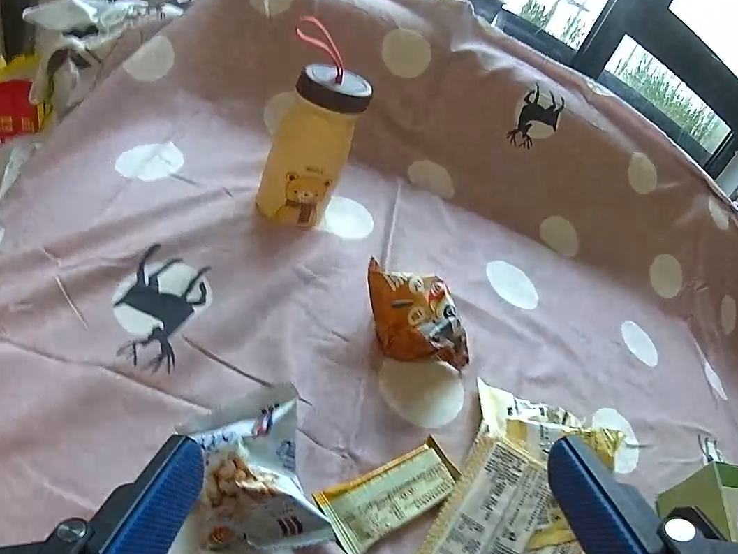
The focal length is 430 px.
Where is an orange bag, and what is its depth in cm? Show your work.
Location: (417, 317)
Opposite edges: (410, 362), (425, 275)
Size in the image = √((425 - 410)² + (362 - 275)²) = 88 px
Actual size ≈ 6.4 cm
Depth = focal length × actual size / size in the image = 430 × 6.4 / 88 = 31.3 cm
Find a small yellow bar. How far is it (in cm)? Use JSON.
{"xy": [385, 502], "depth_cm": 23.3}
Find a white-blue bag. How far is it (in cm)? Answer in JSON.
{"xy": [250, 478], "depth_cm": 18.0}
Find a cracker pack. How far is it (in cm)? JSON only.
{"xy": [483, 513], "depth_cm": 22.9}
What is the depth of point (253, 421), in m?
0.199
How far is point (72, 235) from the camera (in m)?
0.258
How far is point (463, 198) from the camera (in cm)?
54.0
